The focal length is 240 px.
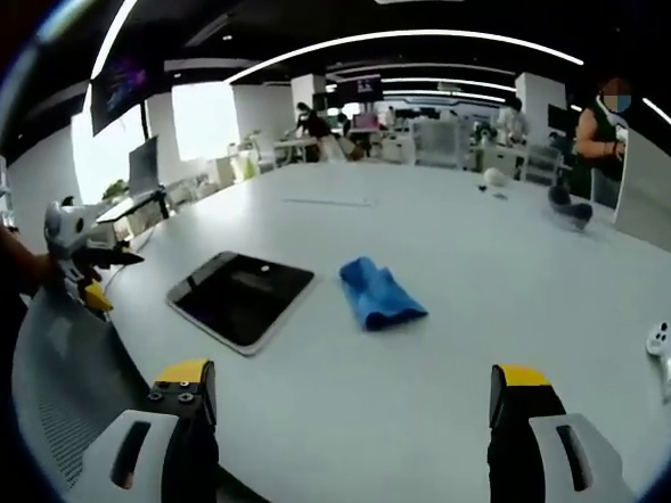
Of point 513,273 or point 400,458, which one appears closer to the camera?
point 400,458

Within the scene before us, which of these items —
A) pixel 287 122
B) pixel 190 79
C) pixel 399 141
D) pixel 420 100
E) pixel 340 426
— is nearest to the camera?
pixel 340 426

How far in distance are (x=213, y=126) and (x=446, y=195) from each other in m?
5.793

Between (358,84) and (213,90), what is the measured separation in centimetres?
413.4

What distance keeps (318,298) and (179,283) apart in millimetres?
265

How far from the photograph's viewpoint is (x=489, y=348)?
0.674 ft

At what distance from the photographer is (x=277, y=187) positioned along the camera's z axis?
0.891 meters

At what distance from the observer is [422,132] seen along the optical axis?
181.3 centimetres

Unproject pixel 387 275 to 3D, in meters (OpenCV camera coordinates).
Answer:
(0.065, 0.030, 0.293)

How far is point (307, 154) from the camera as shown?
4.047 m

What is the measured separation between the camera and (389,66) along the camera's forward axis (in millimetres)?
4683

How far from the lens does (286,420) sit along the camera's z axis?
0.170m

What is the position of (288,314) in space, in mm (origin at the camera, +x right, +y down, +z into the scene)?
(-58, 78, 288)

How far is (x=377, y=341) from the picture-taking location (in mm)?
241

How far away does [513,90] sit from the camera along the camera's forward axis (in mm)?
3753

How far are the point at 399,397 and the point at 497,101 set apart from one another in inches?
278.13

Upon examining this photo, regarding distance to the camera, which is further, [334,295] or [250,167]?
[250,167]

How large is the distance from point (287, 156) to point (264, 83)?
3.568 meters

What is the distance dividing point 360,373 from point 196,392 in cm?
17.1

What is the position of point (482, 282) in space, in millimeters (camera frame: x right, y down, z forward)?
(212, 44, 300)

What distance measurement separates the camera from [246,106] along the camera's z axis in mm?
5135

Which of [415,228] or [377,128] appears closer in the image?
[415,228]

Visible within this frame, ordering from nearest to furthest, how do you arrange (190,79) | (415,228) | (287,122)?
(415,228), (190,79), (287,122)
